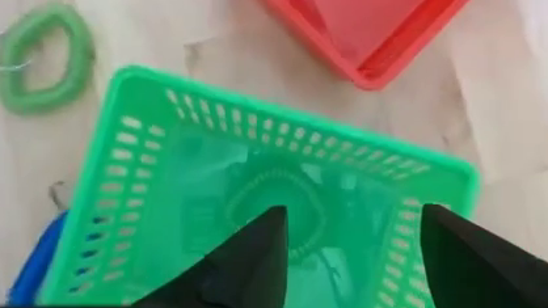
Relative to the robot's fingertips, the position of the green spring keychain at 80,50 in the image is higher.
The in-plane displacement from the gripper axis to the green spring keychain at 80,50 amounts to 12.7 cm to the left and 2.8 cm up.
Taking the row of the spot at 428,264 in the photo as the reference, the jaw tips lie above it.
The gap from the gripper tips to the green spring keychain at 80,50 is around 17.7 cm.
